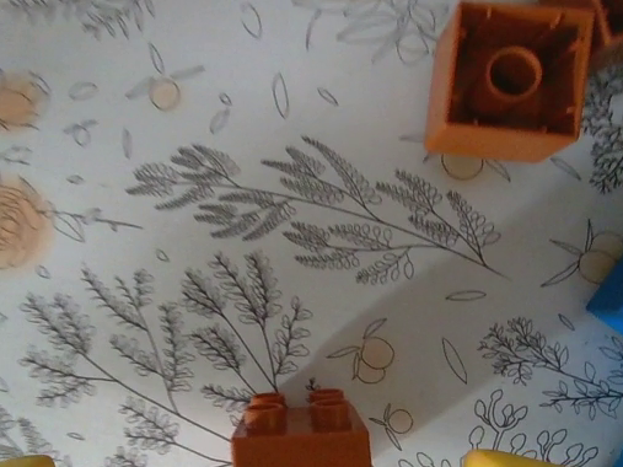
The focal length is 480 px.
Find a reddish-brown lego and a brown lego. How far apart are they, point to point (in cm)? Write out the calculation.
Reddish-brown lego: pixel (301, 460), depth: about 10.7 cm
Brown lego: pixel (509, 80), depth: about 12.0 cm
Difference across the image: about 10.6 cm
Depth difference = 12.0 - 10.7 = 1.3 cm
Distance = sqrt(difference across the image^2 + depth difference^2) = sqrt(10.6^2 + 1.3^2) = 10.7 cm
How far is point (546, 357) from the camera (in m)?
0.133
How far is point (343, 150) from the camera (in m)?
0.140
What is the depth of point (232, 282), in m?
0.141
